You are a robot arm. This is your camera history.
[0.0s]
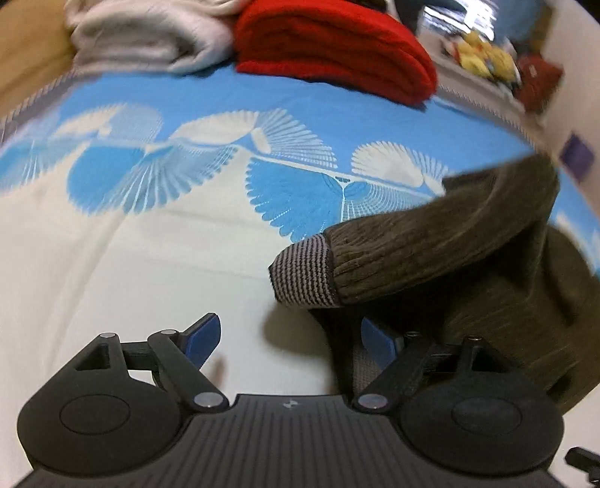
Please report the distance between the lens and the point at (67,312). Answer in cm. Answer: I'd say 19.7 centimeters.
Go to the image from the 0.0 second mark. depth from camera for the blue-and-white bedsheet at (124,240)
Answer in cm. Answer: It's about 26.0 centimeters away.
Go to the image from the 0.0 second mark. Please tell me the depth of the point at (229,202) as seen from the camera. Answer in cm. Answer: Approximately 31.9 centimeters.
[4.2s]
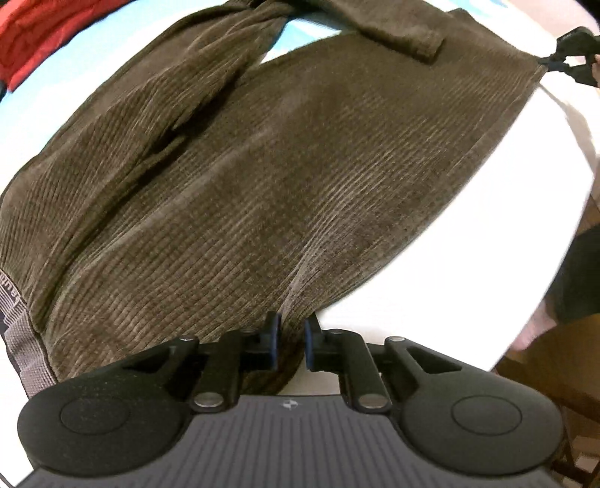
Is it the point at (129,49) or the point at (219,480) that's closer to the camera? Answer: The point at (219,480) is closer to the camera.
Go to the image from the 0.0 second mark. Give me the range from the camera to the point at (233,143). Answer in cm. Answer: Its depth is about 39.7 centimeters.
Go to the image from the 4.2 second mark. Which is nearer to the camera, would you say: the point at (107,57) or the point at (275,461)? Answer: That's the point at (275,461).
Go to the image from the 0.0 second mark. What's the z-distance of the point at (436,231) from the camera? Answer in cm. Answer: The point at (436,231) sits about 13.1 centimeters away.
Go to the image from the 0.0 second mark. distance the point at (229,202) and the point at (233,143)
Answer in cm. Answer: I'd say 13.3 centimeters.
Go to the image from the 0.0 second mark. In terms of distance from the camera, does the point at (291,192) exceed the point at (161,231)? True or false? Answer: true
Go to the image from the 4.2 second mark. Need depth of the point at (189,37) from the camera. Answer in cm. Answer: 29.5 centimeters, roughly.
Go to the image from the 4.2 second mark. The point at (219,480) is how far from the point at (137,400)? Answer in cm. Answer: approx 3.1 centimeters
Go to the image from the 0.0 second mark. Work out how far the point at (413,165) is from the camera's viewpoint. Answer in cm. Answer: 45.6 centimeters from the camera.
